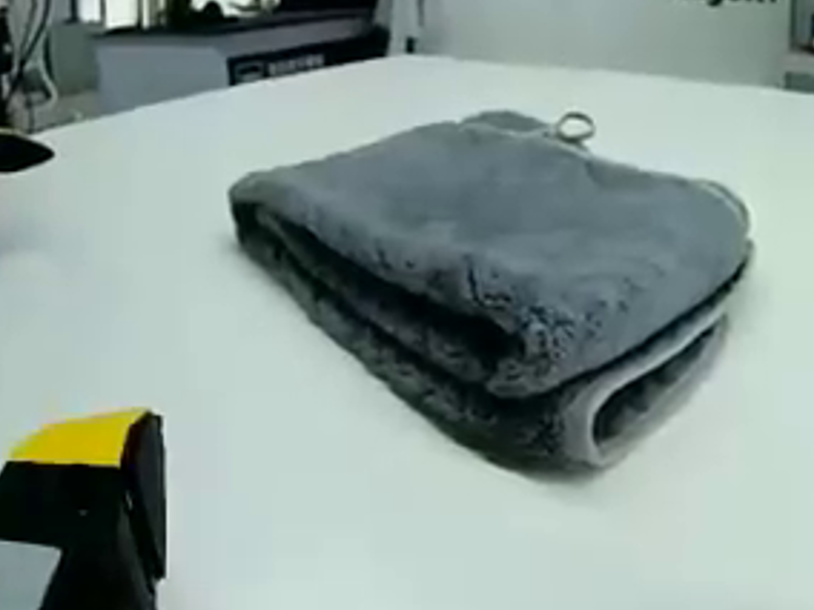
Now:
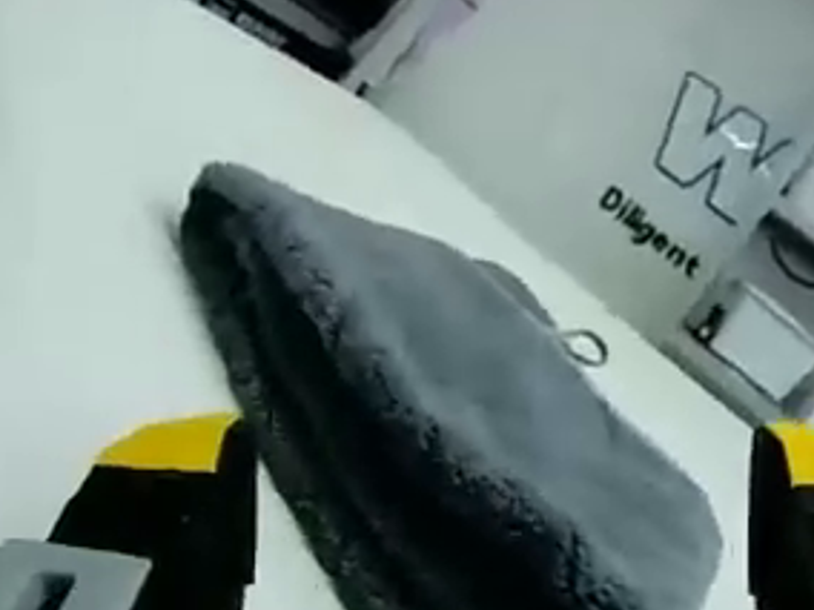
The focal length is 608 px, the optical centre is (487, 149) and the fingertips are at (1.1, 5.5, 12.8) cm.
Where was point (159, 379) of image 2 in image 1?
[253, 339]
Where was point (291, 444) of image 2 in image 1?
[349, 323]
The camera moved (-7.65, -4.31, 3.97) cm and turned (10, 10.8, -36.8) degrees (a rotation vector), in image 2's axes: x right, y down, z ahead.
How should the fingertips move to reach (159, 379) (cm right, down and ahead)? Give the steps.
Match in image 1: (253, 339)
Lens distortion: too large to triangulate
Depth ≈ 19.4 cm
Right of the camera ≈ -12.4 cm
Down from the camera ≈ 8.7 cm
Offset = (right, down, depth) − fingertips = (-12.4, 8.7, 19.4) − (1.1, 5.5, 12.8) = (-13.5, 3.2, 6.6) cm
Between the fingers? no
